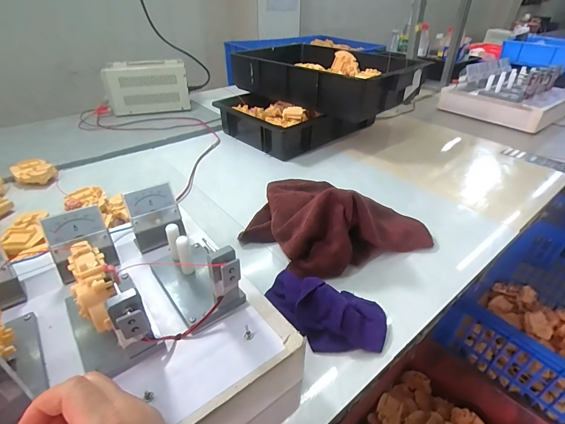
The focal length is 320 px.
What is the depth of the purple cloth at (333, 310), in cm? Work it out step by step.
Opposite edges: (265, 292), (383, 344)
Real size ≈ 16.8 cm
Size in the image = sqrt((383 - 265)^2 + (344 - 292)^2) = 129 px
Distance = focal length * real size / size in the image = 320 * 16.8 / 129 = 41.7 cm
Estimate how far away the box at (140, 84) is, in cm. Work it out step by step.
Opposite edges: (104, 90), (187, 83)
Real size ≈ 26.8 cm
Size in the image = sqrt((187 - 104)^2 + (90 - 83)^2) = 83 px
Distance = focal length * real size / size in the image = 320 * 26.8 / 83 = 103.3 cm
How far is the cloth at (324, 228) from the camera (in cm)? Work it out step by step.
Opposite edges: (268, 183), (417, 250)
Real size ≈ 27.2 cm
Size in the image = sqrt((417 - 268)^2 + (250 - 183)^2) = 163 px
Distance = focal length * real size / size in the image = 320 * 27.2 / 163 = 53.4 cm
